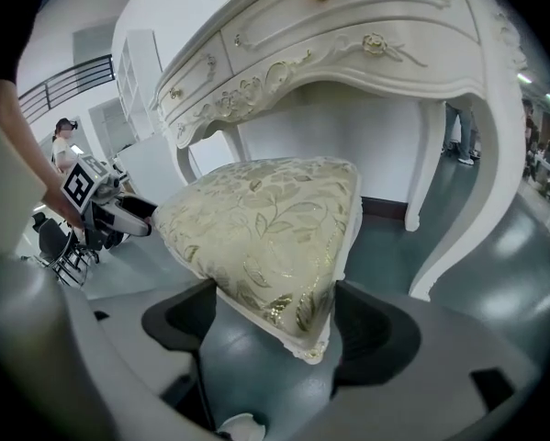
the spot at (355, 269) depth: 48.8 centimetres
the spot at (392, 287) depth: 38.9 centimetres
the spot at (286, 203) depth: 11.0 centimetres
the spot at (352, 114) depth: 41.4 centimetres
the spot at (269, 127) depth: 62.5 centimetres
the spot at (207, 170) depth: 115.6 centimetres
